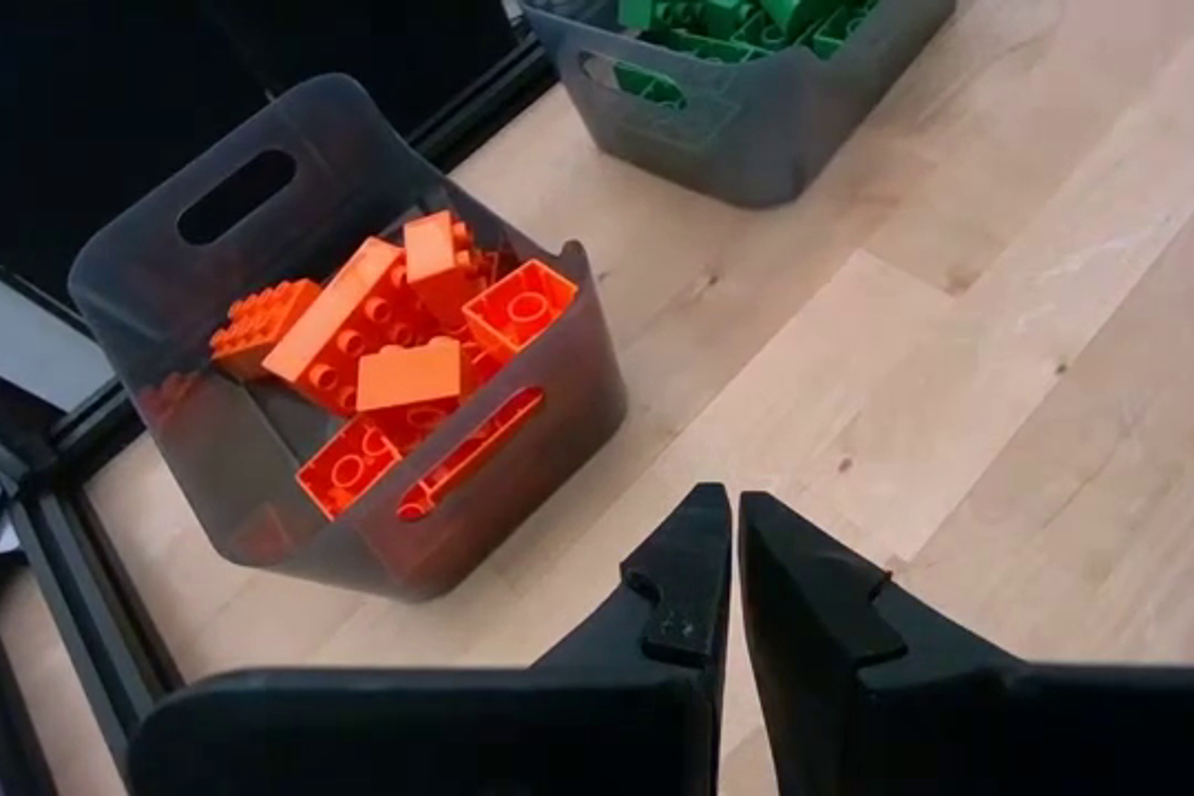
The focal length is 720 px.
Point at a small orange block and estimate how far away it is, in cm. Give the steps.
Pixel: (525, 301)
Opposite edges: (478, 339), (560, 274)
Size in pixels = √((560 − 478)² + (339 − 274)²) = 105 px
Real size ≈ 3.5 cm
Distance = focal length × real size / size in pixels = 720 × 3.5 / 105 = 24.0 cm
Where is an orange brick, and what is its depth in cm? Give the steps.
Pixel: (449, 266)
Opposite edges: (411, 287), (473, 249)
Size in pixels = √((473 − 411)² + (287 − 249)²) = 73 px
Real size ≈ 2.7 cm
Distance = focal length × real size / size in pixels = 720 × 2.7 / 73 = 26.6 cm
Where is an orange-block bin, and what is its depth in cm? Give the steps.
Pixel: (416, 379)
Opposite edges: (374, 419), (452, 341)
Size in pixels = √((452 − 374)² + (419 − 341)²) = 110 px
Real size ≈ 3.4 cm
Distance = focal length × real size / size in pixels = 720 × 3.4 / 110 = 22.3 cm
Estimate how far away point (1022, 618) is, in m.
0.218
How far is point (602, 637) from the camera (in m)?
0.063
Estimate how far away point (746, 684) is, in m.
0.228
